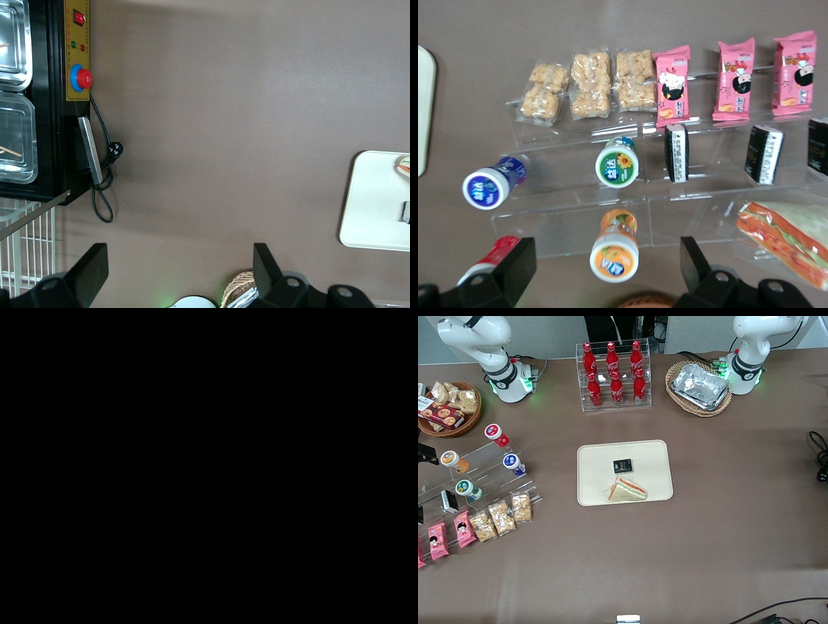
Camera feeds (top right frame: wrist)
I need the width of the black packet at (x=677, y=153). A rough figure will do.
33 millimetres
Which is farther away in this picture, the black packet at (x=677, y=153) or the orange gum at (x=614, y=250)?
the black packet
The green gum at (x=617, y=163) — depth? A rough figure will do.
316 millimetres
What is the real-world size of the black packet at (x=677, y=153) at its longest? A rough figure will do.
83 millimetres
